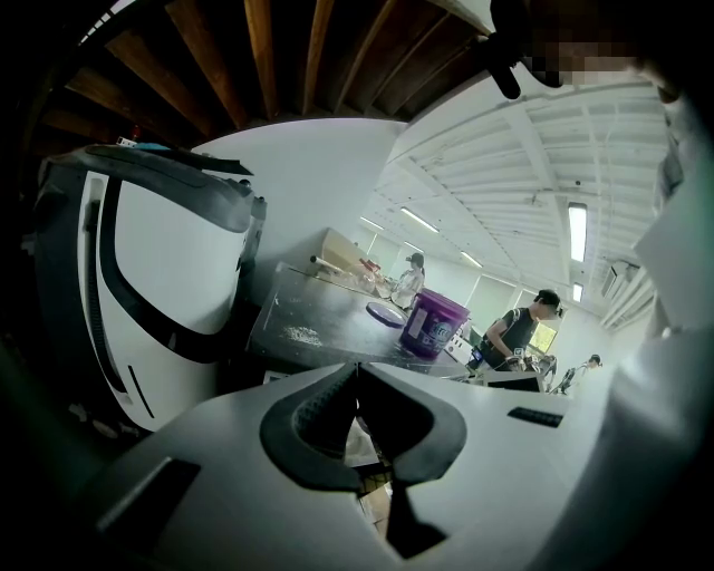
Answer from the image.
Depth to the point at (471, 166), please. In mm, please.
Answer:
Around 1633 mm.
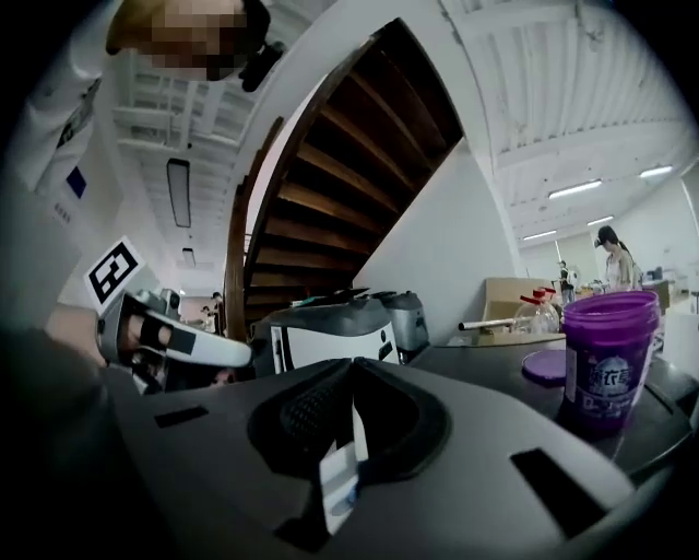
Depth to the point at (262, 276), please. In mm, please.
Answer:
Around 1435 mm.
